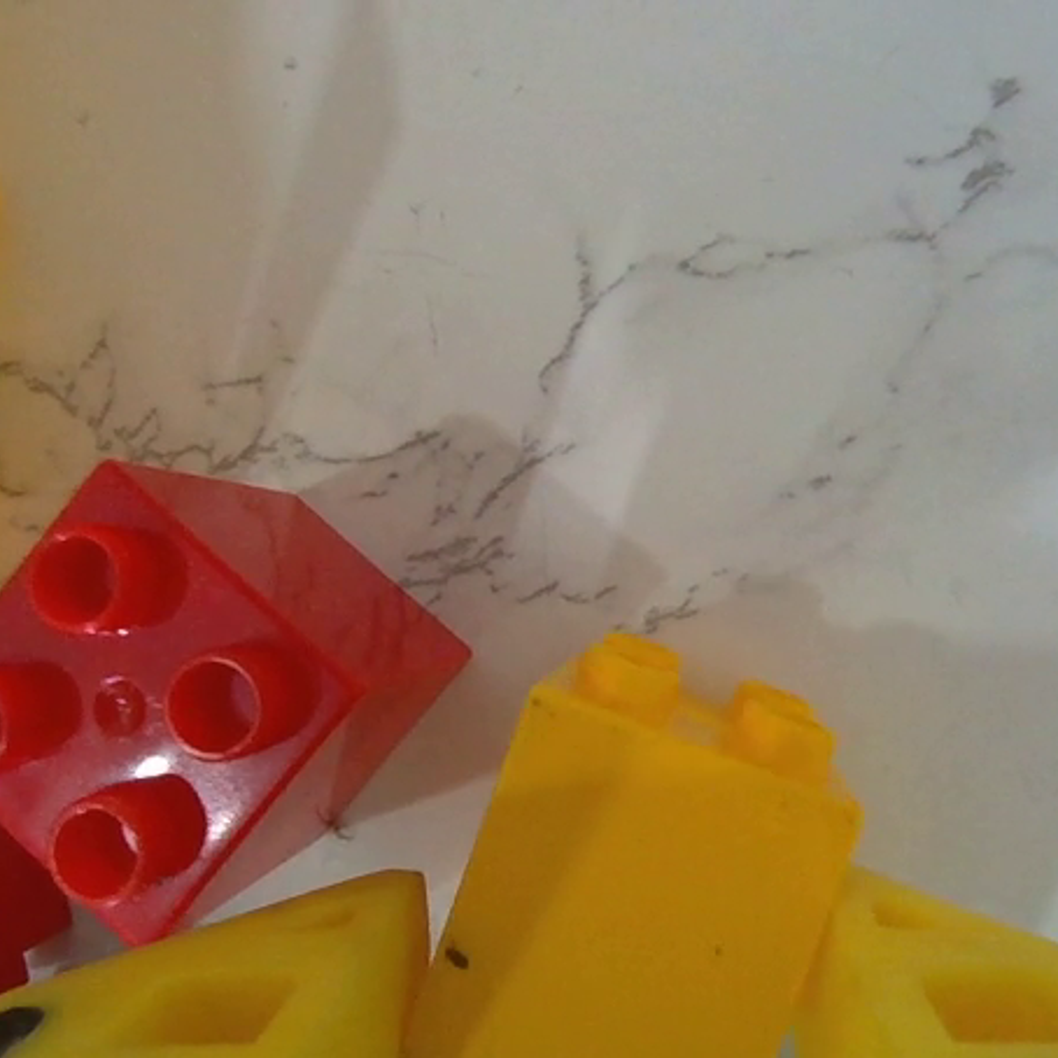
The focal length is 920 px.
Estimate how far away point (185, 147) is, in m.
0.120
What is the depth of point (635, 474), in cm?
11.3
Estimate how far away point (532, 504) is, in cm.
11.4
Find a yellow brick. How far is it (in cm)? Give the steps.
Position in the image: (667, 837)
Edges: (478, 841), (808, 963)
Apparent size = √((808 - 478)² + (963 - 841)²) = 352 px
True size ≈ 3.0 cm
Depth = focal length · true size / apparent size = 920 · 3.0 / 352 = 7.8 cm
